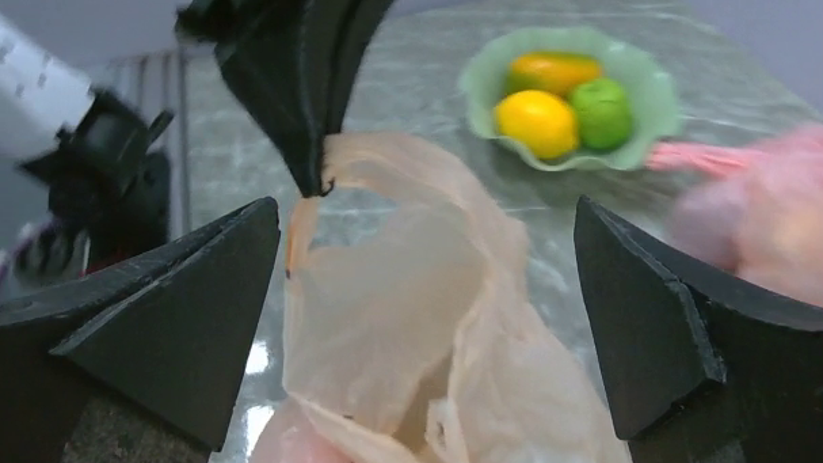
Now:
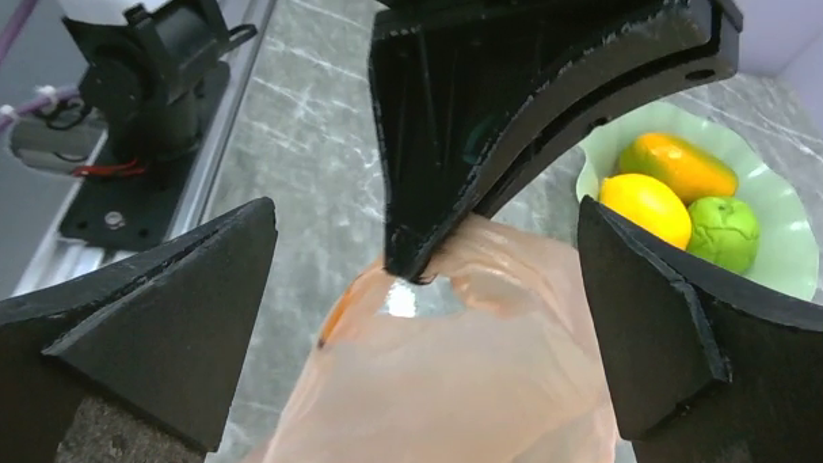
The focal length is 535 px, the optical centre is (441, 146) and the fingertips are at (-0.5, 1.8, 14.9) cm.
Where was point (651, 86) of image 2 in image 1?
[367, 12]
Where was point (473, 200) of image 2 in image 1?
[319, 126]
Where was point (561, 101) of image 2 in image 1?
[324, 47]
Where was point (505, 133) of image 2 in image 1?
[305, 81]
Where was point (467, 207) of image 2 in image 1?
[318, 132]
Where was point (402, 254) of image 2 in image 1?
[305, 181]
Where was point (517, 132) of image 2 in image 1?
[312, 77]
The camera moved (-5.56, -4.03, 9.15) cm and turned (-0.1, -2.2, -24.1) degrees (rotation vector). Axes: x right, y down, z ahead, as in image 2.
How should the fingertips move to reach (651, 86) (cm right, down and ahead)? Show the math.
Match in image 1: (367, 12)
Lens distortion: small
Without the rotation = (367, 12) rotated by (0.1, 2.2, 24.1) degrees = (448, -3)
Parallax in x = 448 − 651 = -203 px
Pixels from centre = 448 − 441 = 7 px
Depth = (focal length × move right − pixels from centre × move ahead) ÷ parallax = (535 × (-5.56) − 7 × 9.15) ÷ (-203) = (-2974.6 − 64.05) ÷ (-203) = -3038.65 ÷ (-203) = 15.0 cm
Right of the camera = (x − centre x) × depth ÷ focal length = (651 − 441) × 15.0 ÷ 535 = 5.9 cm
Down from the camera = (y − centre y) × depth ÷ focal length = (86 − 146) × 15.0 ÷ 535 = -1.7 cm
Offset = (right, down, depth) − fingertips = (5.9, -1.7, 15.0) − (-0.5, 1.8, 14.9) = (6.4, -3.5, 0.1) cm
Between the fingers? no
